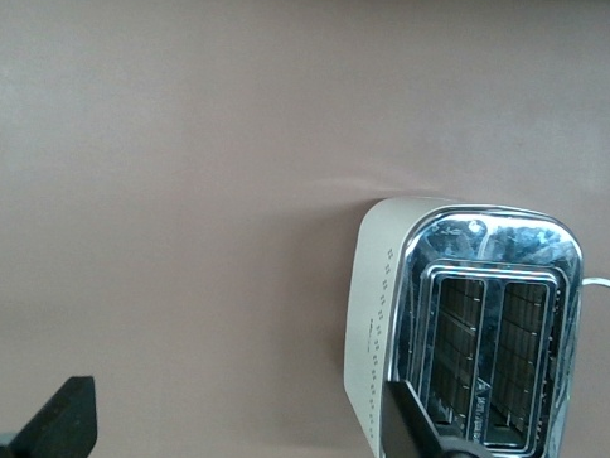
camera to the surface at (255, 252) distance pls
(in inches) The estimated depth of the surface at (255, 252) from the camera is 21.6 in.
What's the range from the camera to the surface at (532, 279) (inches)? Looking through the camera, the surface at (532, 279) is about 15.5 in away.
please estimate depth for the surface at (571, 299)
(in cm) The range from the camera to the surface at (571, 299) is 40.1 cm.
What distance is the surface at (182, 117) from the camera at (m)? The estimated depth of the surface at (182, 117) from the camera is 0.520 m.
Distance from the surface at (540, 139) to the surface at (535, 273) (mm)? Going straight from the surface at (535, 273) to the surface at (540, 139) covers 241 mm.
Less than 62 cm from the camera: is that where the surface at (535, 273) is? yes
